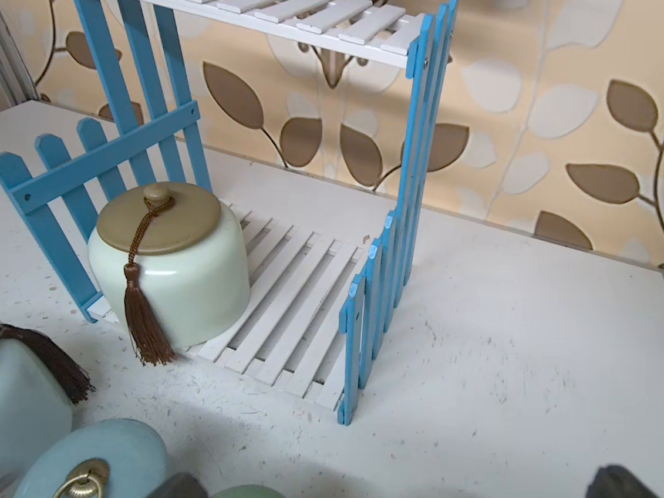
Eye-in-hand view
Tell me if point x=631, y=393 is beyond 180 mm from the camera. Yes
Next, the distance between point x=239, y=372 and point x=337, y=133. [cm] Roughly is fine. Around 39 cm
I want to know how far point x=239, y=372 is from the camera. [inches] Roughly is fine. Around 15 in
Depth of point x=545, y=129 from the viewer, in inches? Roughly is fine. Around 20 in
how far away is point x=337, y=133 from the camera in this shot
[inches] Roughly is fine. Around 25 in
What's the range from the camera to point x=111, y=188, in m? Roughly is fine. Around 0.44 m
